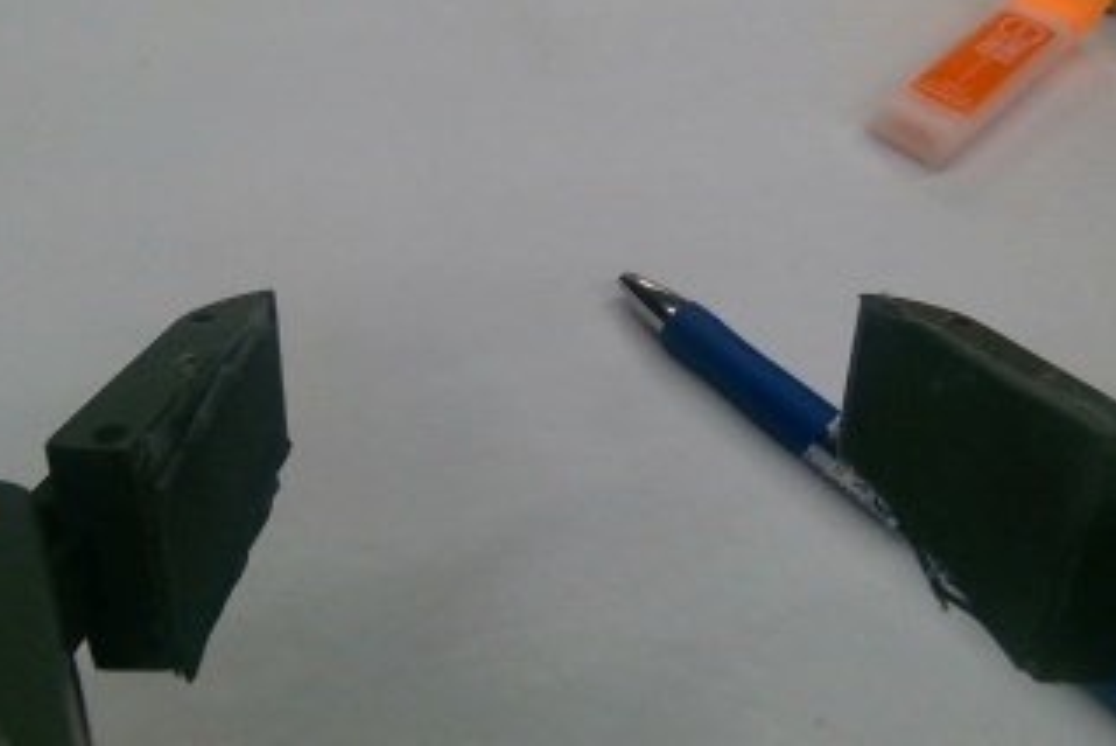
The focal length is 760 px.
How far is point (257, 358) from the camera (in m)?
0.084
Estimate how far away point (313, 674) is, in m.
0.125
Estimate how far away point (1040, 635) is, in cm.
6.9
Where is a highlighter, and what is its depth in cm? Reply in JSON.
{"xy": [942, 106], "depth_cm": 21.5}
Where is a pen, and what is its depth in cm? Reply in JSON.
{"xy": [799, 418], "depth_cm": 15.3}
